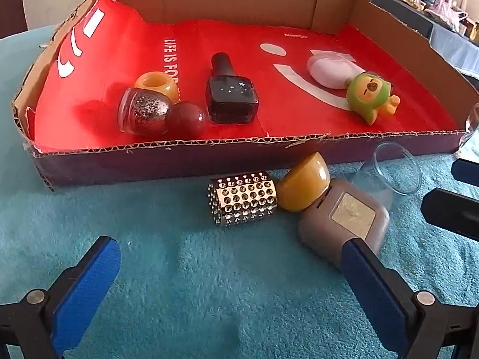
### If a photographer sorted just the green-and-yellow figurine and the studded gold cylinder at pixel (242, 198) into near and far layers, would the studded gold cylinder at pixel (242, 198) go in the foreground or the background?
the foreground

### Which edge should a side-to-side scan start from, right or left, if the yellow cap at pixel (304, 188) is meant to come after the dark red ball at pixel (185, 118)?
left

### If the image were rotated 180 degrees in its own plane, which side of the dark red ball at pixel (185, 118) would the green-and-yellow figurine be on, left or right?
left

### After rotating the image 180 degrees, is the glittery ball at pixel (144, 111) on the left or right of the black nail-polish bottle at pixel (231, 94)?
right

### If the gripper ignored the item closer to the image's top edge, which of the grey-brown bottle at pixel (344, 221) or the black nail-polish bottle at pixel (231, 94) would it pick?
the grey-brown bottle

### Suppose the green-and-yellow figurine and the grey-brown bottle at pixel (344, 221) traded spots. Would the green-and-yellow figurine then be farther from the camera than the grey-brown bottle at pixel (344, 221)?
no

